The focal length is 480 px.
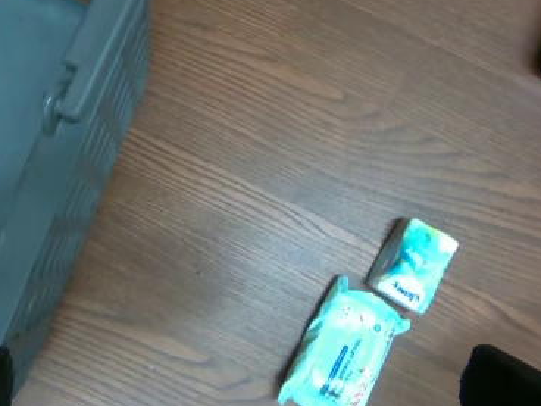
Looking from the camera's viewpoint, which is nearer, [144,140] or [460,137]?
[144,140]

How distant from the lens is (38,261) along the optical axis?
7.39 inches

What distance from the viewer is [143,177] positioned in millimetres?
438

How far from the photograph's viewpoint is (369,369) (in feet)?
1.412

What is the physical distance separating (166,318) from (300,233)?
147 mm

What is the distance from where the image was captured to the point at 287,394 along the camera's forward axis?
42.2 cm

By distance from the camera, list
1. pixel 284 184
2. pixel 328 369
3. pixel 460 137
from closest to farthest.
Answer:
pixel 328 369 < pixel 284 184 < pixel 460 137

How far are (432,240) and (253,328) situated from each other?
0.597ft

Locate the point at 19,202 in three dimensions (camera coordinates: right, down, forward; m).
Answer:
(-0.098, 0.000, 0.179)

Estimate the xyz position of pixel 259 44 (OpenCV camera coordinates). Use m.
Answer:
(-0.012, -0.155, 0.466)

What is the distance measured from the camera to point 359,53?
0.481 m

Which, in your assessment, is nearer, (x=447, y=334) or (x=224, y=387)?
(x=224, y=387)

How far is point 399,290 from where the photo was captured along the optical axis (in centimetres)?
43.7

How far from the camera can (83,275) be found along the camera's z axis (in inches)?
16.67

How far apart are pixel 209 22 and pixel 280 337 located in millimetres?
308

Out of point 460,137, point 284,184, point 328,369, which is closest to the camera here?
point 328,369

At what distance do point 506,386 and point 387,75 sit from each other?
435 mm

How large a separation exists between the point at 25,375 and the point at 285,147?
0.312m

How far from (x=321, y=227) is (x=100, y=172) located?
0.210 metres

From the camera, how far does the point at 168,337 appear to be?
43.1cm

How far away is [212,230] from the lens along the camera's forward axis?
0.444m

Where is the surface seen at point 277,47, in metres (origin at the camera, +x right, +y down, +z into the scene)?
(0.006, -0.152, 0.468)

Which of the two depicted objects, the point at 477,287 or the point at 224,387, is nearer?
the point at 224,387
